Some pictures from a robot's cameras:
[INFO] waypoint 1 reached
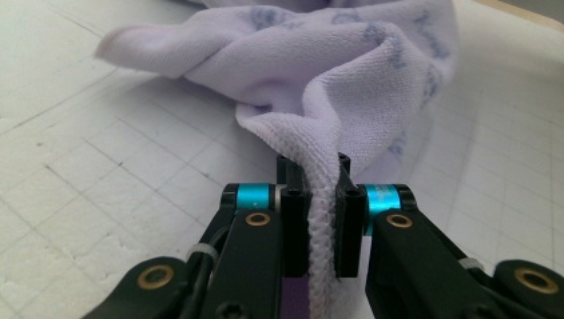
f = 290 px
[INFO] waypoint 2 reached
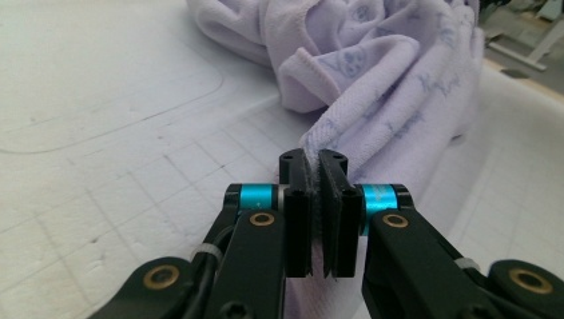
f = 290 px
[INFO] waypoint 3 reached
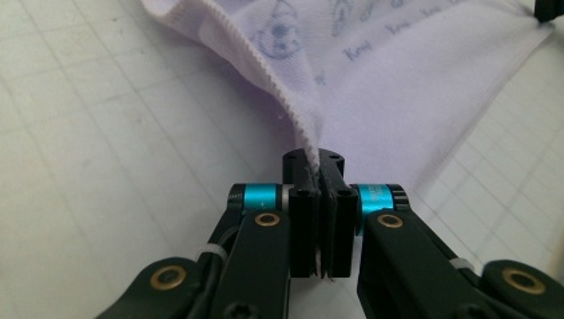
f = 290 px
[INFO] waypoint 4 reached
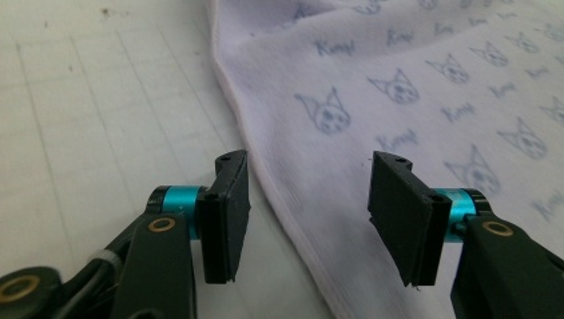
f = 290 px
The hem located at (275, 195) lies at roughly 9.6 cm from the camera.
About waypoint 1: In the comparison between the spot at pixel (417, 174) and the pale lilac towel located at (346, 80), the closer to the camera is the pale lilac towel located at (346, 80).
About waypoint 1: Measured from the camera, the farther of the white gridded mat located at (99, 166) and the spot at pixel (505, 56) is the spot at pixel (505, 56).
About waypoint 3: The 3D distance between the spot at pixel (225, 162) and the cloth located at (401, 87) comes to 11.4 cm.
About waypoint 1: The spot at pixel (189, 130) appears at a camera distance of 15.4 cm.
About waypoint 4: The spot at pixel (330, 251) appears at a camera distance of 9.0 cm.
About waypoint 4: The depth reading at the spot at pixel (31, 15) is 13.5 cm.
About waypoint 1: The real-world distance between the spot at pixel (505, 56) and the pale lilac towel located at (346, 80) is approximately 22.7 cm.
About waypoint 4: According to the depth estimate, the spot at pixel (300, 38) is 15.2 cm from the camera.
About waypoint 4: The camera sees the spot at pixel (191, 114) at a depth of 12.6 cm.
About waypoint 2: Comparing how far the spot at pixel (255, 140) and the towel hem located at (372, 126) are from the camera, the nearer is the towel hem located at (372, 126).
